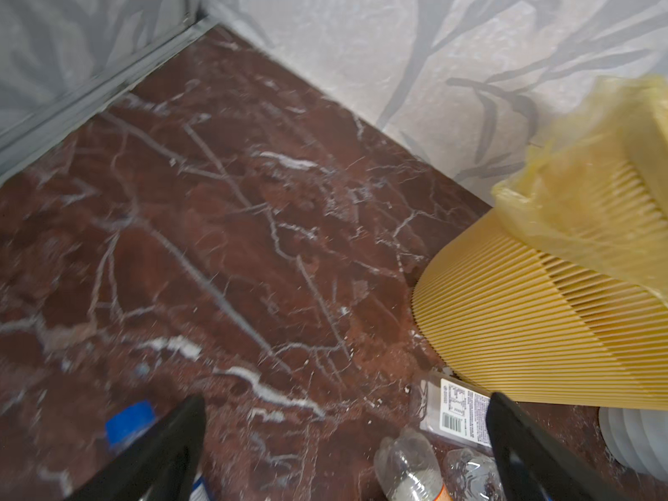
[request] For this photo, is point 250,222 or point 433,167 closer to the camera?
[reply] Point 250,222
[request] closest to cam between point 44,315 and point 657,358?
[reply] Point 657,358
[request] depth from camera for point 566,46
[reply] Roughly 40.4 centimetres
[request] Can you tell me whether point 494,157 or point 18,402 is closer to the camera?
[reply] Point 18,402
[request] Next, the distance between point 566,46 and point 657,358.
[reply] Roughly 42.1 centimetres
